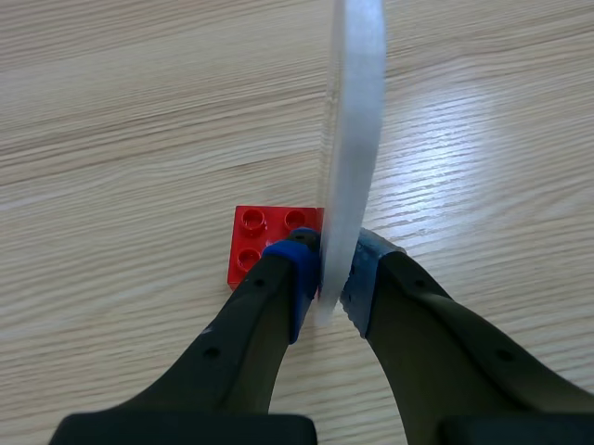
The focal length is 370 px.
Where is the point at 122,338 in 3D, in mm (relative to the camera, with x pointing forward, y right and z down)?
(166, -82, 50)

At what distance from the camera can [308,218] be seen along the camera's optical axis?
17.9cm

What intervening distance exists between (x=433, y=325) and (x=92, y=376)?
5.90 inches

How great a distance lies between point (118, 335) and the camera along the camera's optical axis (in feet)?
0.548

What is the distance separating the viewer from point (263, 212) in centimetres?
17.8

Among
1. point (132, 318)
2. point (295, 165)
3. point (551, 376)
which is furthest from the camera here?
point (295, 165)

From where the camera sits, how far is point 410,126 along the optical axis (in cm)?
19.5

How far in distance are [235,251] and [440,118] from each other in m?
0.129

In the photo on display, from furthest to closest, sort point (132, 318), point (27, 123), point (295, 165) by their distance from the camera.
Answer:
point (27, 123) > point (295, 165) > point (132, 318)

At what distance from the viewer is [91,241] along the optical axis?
0.186m

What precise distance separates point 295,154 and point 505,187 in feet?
0.349

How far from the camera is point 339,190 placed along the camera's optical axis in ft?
0.297

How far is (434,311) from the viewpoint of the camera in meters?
0.095

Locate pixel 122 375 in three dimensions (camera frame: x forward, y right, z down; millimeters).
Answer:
(160, -79, 65)

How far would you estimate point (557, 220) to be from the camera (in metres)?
0.169

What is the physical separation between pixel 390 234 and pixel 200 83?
14.5cm

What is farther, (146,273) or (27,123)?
(27,123)

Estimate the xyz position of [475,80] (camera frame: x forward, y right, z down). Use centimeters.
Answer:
(20.2, 9.8, -8.4)

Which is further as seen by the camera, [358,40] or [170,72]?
[170,72]

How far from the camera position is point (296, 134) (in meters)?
0.200

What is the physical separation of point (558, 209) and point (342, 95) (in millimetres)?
147

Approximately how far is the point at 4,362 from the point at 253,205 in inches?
5.36
